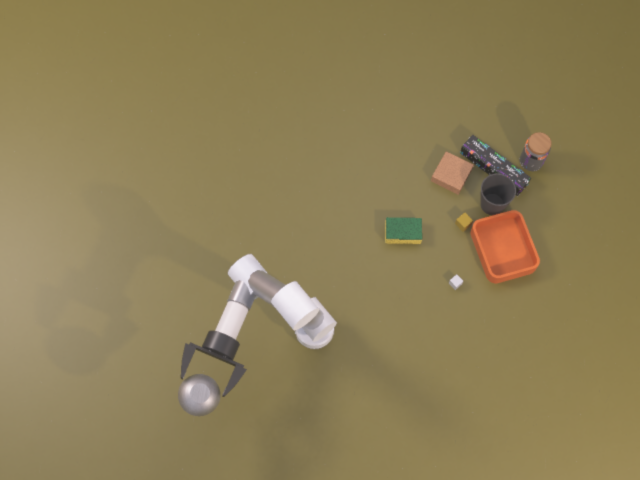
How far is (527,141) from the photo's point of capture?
2.518 meters

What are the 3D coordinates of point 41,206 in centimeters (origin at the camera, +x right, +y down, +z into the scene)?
(-69.9, -8.4, 254.1)

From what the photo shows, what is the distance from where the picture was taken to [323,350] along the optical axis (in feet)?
7.916

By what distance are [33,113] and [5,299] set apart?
508 mm

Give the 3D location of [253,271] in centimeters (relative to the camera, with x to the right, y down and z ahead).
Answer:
(-14.5, 6.9, 221.5)

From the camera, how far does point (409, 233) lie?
2488 mm

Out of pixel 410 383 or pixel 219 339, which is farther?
pixel 410 383

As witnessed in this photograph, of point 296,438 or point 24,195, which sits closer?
point 296,438

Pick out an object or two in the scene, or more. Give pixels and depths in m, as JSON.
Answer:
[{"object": "box", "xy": [452, 173], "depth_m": 2.551}, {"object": "cup", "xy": [496, 193], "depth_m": 2.555}]

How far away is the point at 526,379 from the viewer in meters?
2.392

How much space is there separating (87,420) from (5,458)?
200mm

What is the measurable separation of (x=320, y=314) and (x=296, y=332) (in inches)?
5.63

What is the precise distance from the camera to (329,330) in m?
2.355

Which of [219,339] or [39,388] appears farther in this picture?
[39,388]

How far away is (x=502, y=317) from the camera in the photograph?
8.027ft

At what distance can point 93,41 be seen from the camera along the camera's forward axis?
8.910 feet

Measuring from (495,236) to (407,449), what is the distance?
1.890ft

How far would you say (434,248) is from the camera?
8.234ft
